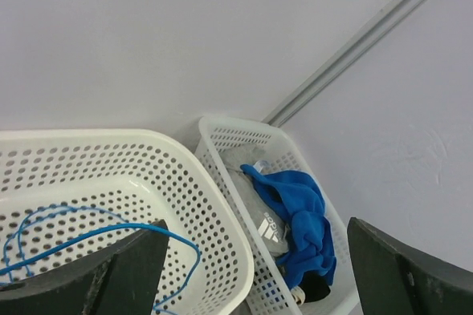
Q: Compute the distance from the fingertips to the blue cloth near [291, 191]. I need it in inches.
A: 13.4 inches
